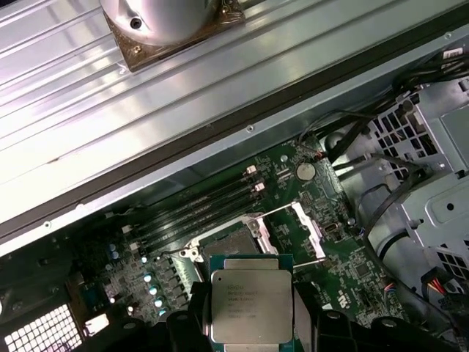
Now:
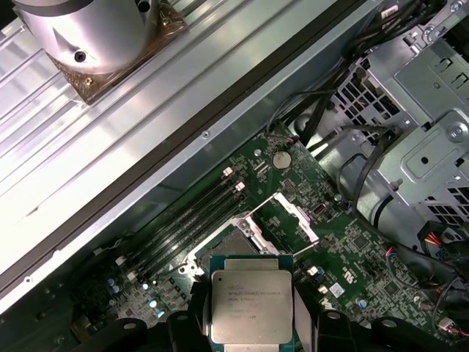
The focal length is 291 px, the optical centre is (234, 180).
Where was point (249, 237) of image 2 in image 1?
[256, 238]
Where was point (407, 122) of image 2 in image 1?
[442, 165]
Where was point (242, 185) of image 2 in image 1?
[261, 186]
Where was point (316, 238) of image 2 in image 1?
[323, 256]
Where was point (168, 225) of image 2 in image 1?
[180, 207]
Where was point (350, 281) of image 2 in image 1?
[343, 306]
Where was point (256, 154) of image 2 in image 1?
[282, 160]
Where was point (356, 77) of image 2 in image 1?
[401, 109]
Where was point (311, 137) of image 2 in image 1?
[338, 156]
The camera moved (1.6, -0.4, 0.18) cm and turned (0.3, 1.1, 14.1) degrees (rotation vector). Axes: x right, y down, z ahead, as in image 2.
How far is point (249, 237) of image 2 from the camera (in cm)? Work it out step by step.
Match in image 1: (256, 238)
Lens distortion: small
Corrected for the turn = (256, 238) rotated by (-0.3, -1.1, -14.1) degrees = (264, 233)
Disparity in x = 264 - 249 = 15 px
Pixels from centre = 264 - 234 = 30 px
Depth = (focal length * move right - pixels from centre * move ahead) / disparity = (291 * 1.6 - 30 * 0.18) / 15 = (465.6 - 5.4) / 15 = 460.2 / 15 = 30.7 cm
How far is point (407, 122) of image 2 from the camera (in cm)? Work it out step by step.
Match in image 1: (442, 165)
Lens distortion: small
Corrected for the turn = (442, 165) rotated by (-0.3, -1.1, -14.1) degrees = (424, 118)
Disparity in x = 424 - 407 = 17 px
Pixels from centre = 424 - 234 = 190 px
Depth = (focal length * move right - pixels from centre * move ahead) / disparity = (291 * 1.6 - 190 * 0.18) / 17 = (465.6 - 34.2) / 17 = 431.4 / 17 = 25.4 cm
